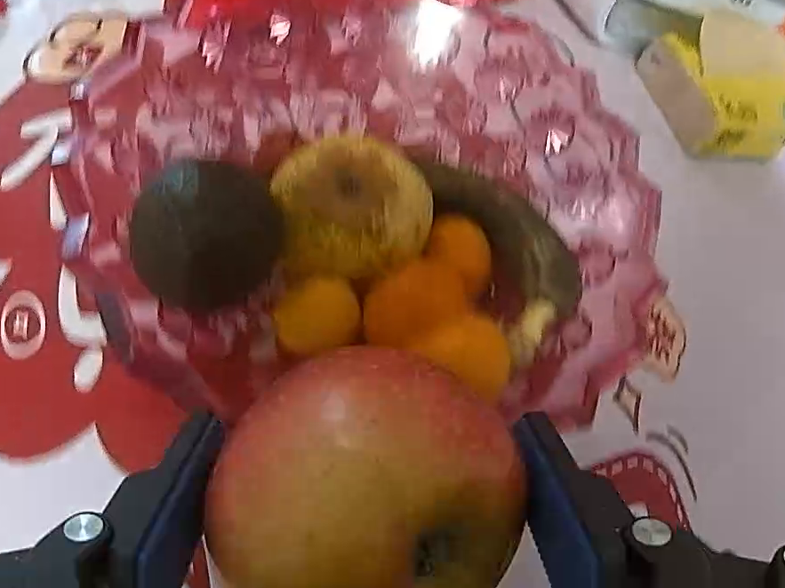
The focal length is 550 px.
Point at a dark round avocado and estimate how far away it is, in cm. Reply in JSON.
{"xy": [208, 228], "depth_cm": 17.1}
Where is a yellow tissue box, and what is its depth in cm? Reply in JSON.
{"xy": [726, 96], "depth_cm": 33.7}
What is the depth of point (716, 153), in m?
0.365
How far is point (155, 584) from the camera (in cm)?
6.8
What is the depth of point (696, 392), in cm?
28.2
